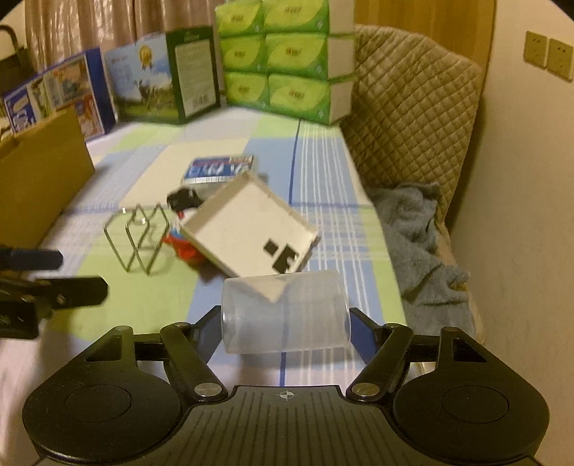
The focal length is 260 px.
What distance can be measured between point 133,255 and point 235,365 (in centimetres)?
15.6

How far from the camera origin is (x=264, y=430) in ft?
0.147

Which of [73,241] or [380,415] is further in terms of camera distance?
[73,241]

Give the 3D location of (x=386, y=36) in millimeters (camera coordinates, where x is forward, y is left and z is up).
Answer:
(434, -226, 480)

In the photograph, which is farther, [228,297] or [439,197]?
[439,197]

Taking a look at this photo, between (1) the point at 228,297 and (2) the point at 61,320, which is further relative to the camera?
(2) the point at 61,320

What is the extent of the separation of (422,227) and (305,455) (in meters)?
0.665

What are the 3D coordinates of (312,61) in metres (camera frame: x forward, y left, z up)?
(0.357, -0.042, 0.302)

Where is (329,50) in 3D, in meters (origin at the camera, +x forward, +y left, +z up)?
(0.329, -0.067, 0.307)

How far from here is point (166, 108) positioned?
44.9 centimetres

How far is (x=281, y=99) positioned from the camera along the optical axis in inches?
17.50

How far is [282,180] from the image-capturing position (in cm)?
31.9

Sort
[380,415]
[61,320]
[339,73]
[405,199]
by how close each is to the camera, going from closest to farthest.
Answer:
[380,415] < [61,320] < [339,73] < [405,199]

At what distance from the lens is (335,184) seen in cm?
31.1

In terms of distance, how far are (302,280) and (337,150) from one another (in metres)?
0.287

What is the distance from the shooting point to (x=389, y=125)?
1.884 ft

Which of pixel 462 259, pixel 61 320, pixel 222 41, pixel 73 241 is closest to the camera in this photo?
pixel 61 320

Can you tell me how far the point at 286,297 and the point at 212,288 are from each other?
0.319ft

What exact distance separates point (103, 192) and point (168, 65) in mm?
262

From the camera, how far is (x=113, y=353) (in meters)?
0.070

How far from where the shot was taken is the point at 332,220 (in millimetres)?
266

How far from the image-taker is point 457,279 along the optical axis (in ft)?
1.715

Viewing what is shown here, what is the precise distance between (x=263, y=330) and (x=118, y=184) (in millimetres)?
340
